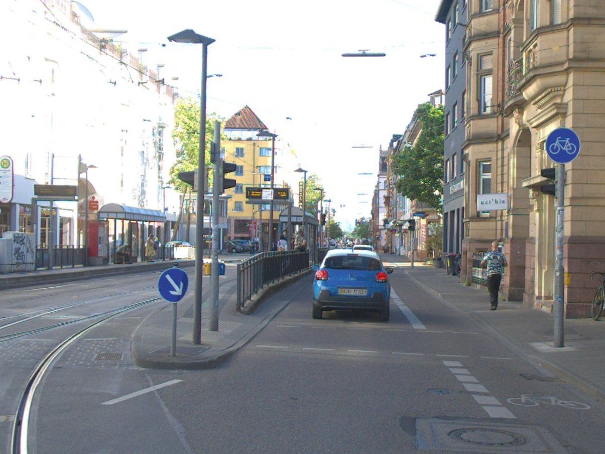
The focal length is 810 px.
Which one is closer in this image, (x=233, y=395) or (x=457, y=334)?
(x=233, y=395)

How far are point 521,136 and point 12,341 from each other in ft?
55.7

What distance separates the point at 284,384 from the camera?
8.00m

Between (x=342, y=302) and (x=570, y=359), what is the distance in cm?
673

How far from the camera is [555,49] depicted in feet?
61.0

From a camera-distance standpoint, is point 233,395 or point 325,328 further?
point 325,328

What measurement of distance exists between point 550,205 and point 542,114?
2241 mm

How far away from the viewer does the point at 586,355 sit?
10.8 m

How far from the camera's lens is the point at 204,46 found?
12185mm

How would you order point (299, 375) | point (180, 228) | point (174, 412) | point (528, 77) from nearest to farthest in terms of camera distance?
point (174, 412) < point (299, 375) < point (528, 77) < point (180, 228)

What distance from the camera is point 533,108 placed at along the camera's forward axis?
21978 millimetres

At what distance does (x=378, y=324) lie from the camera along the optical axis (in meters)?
15.6

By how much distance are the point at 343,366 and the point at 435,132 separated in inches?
2113

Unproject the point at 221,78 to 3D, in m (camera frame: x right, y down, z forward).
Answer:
(-2.17, -3.82, 22.10)

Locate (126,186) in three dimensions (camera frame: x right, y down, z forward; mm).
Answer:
(-15003, -3289, 70699)

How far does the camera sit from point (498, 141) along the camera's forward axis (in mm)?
30890

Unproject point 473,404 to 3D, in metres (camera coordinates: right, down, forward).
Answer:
(1.58, 1.56, 7.39)

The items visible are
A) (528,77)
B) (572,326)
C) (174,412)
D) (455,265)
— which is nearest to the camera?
(174,412)

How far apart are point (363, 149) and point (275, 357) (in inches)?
2033

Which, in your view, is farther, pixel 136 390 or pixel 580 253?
pixel 580 253

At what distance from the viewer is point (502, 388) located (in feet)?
26.7

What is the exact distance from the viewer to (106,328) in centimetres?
1342

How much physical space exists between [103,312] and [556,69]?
1140cm
